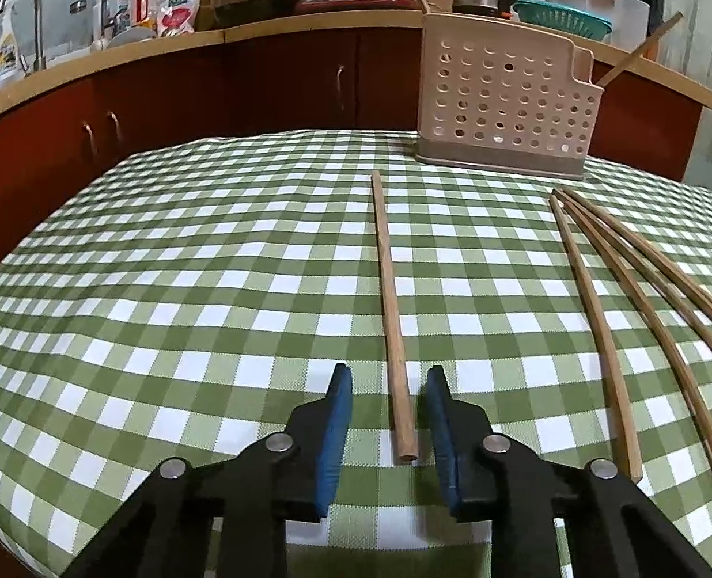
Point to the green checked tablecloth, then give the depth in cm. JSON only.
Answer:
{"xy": [189, 292], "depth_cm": 17.3}

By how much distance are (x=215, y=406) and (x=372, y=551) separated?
0.253 feet

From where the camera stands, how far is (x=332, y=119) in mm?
727

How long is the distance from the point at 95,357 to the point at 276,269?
109 millimetres

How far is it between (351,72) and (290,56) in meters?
0.156

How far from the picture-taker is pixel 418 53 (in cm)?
57.3

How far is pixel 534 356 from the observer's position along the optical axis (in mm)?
135

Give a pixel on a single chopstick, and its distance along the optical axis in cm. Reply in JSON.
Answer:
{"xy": [390, 310], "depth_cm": 15.8}

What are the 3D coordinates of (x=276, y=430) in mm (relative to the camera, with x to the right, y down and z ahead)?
(-29, 49, 116)

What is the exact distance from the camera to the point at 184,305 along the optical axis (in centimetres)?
16.5

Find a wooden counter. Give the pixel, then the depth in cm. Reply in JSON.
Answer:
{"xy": [287, 27], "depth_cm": 61.0}

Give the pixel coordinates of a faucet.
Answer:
[38,23]

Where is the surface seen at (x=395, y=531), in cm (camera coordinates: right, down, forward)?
(1.0, 7.2, 8.7)

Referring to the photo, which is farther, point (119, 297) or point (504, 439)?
point (119, 297)

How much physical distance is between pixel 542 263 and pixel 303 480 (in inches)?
7.19

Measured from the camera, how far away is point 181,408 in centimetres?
12.1

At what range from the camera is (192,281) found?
0.593 ft

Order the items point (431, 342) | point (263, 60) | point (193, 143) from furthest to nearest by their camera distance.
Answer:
point (263, 60) > point (193, 143) > point (431, 342)

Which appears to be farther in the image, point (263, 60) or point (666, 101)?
point (263, 60)

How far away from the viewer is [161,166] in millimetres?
361

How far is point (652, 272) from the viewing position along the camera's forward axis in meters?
0.173
